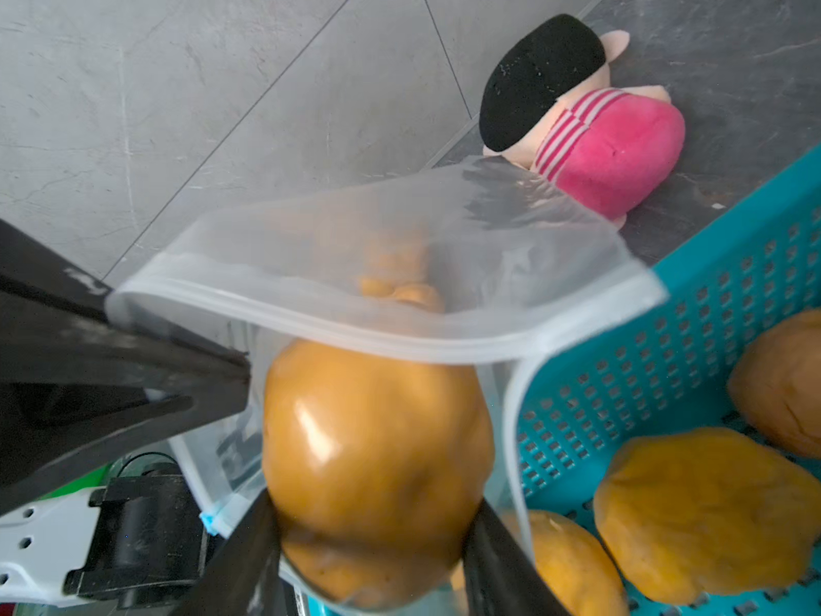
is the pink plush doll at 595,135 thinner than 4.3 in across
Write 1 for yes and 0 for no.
0
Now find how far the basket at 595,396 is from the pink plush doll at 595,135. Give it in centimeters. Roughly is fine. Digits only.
18
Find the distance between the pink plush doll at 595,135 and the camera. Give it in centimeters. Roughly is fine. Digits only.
25
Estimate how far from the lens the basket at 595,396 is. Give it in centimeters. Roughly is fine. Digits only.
18
